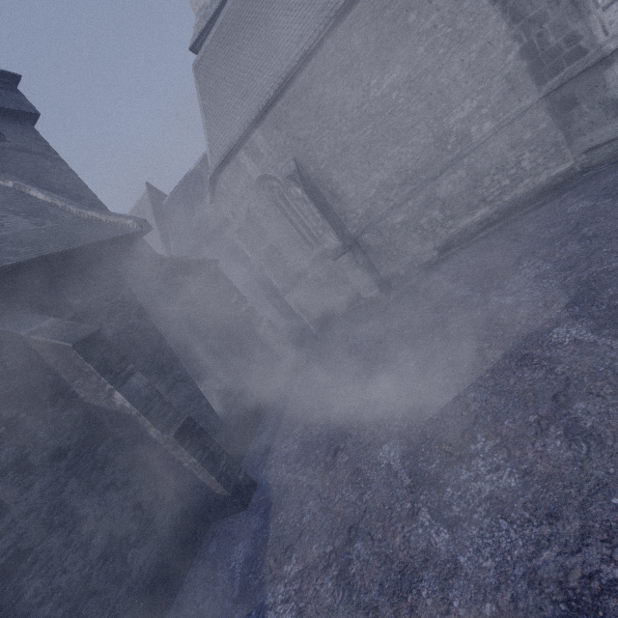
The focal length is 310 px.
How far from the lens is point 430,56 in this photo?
333 inches

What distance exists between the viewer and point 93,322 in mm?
7387

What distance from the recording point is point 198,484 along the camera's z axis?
655cm

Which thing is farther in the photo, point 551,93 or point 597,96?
point 551,93

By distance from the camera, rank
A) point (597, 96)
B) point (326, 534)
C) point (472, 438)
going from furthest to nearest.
1. point (597, 96)
2. point (326, 534)
3. point (472, 438)

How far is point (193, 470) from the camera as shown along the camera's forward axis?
639 cm

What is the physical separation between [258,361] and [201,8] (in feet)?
65.5

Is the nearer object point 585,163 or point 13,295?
point 13,295

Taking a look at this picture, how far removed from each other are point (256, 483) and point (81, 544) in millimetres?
3217

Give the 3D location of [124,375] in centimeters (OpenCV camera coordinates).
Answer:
(-369, 132, 617)

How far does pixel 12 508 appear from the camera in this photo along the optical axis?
4.84m

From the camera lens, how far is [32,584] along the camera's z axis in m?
4.59

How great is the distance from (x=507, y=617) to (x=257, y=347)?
8.85 m

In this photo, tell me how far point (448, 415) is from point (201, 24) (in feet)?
72.5

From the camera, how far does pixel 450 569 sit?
3.27m

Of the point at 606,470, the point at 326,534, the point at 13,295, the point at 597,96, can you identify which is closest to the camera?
the point at 606,470

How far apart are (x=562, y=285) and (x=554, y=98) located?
18.5 feet

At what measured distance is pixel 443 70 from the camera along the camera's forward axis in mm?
8492

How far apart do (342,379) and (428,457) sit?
398 centimetres

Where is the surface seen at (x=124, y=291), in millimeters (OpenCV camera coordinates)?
(-5087, -491, 8500)

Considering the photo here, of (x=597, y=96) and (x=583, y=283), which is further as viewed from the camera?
(x=597, y=96)

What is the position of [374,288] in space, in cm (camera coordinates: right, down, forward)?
(232, -74, 1099)

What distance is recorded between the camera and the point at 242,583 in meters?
5.00
